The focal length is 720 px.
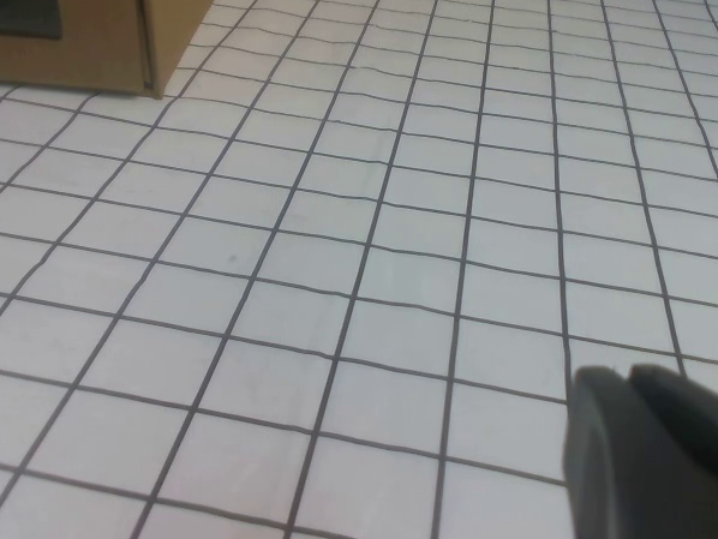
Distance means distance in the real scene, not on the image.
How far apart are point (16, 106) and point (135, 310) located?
0.651 ft

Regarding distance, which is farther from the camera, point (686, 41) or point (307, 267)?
point (686, 41)

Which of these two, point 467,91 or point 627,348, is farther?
point 467,91

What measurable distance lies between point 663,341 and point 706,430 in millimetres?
242

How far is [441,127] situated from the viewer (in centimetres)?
44.9

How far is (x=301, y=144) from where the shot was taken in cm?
42.2

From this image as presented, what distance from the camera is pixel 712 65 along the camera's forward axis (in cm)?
55.1

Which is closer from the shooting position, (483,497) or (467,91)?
(483,497)

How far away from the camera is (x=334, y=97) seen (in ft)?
1.536

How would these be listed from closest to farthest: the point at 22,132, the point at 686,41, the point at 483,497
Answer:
1. the point at 483,497
2. the point at 22,132
3. the point at 686,41

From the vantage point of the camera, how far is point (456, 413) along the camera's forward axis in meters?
0.279

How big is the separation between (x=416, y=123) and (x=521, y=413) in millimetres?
226

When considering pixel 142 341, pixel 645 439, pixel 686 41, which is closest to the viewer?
pixel 645 439

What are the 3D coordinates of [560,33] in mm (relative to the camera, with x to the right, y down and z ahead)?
(157, -185, 577)

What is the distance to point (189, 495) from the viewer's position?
0.800ft

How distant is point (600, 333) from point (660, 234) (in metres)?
0.090

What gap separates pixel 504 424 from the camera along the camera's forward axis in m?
0.277

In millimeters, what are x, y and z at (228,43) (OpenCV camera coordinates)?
(-92, -160, 517)

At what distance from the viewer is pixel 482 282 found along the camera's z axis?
13.37 inches

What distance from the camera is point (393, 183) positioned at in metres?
0.398

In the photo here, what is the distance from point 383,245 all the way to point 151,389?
134 millimetres

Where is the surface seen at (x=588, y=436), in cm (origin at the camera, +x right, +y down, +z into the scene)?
(3.3, 2.4, 10.6)

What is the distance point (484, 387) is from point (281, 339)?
0.085 meters
